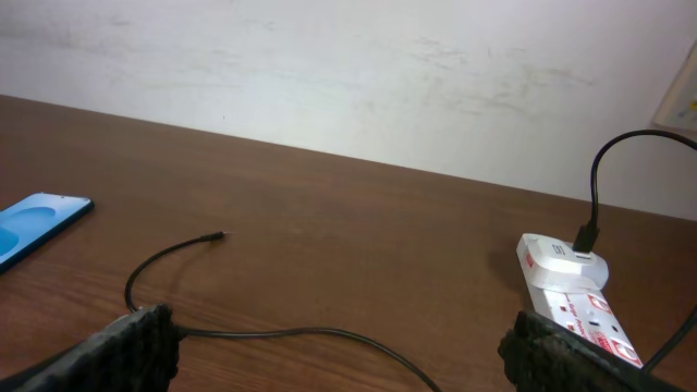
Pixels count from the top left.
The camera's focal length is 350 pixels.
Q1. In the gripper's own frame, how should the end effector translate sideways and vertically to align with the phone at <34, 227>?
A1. left: 326 millimeters; down: 111 millimeters

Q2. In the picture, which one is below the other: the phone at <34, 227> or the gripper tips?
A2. the gripper tips

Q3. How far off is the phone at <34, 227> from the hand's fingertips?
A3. 422 millimeters

